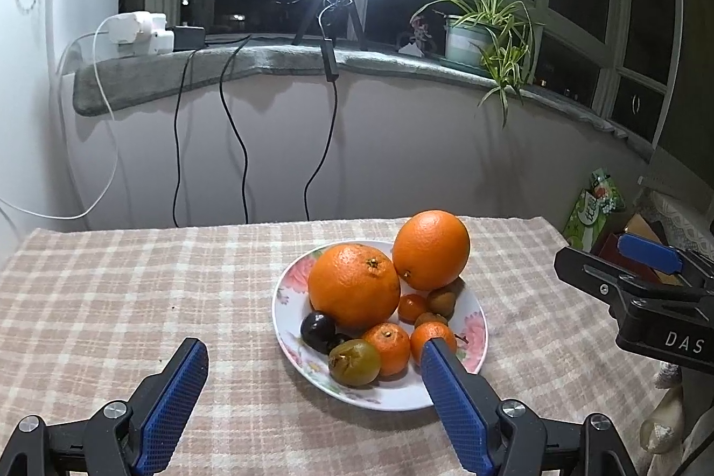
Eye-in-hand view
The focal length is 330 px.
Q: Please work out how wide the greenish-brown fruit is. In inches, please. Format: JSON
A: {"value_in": 1.3}
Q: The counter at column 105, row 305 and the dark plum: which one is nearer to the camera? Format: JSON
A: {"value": "dark plum"}
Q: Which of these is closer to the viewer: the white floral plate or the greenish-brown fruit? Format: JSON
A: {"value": "greenish-brown fruit"}
